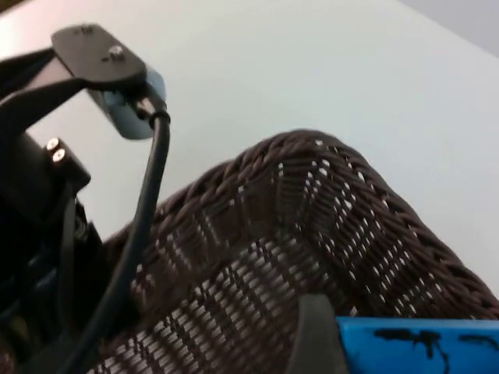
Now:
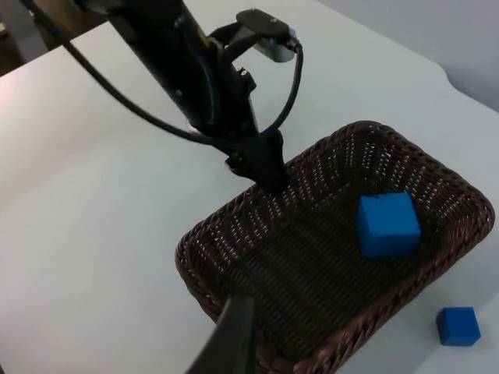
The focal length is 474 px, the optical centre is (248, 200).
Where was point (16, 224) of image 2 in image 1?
out of view
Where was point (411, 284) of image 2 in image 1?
out of view
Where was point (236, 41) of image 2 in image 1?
moved
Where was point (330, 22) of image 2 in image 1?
out of view
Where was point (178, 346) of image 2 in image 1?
out of view
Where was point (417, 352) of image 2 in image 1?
out of view
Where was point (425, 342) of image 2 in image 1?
out of view
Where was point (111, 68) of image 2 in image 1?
hidden
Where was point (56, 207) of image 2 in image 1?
out of view
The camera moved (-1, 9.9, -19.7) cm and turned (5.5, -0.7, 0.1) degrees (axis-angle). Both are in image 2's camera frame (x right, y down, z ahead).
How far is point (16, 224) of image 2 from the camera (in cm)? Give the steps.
Match in image 1: out of view, so can't triangulate
Estimated depth: about 59.2 cm
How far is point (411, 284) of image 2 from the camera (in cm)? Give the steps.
Match in image 1: out of view, so can't triangulate
Estimated depth: about 44.0 cm
